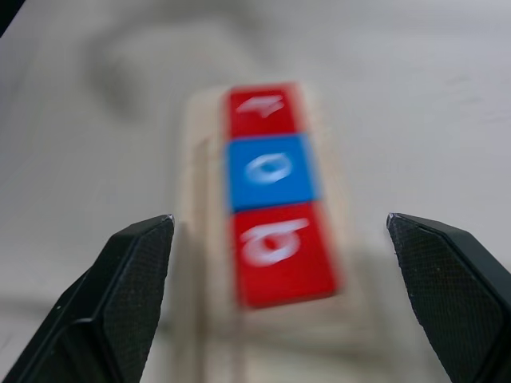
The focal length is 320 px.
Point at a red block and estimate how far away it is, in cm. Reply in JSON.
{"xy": [283, 261], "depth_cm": 9.5}
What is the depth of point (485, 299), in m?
0.061
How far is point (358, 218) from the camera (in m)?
0.113
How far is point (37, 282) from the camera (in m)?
0.104
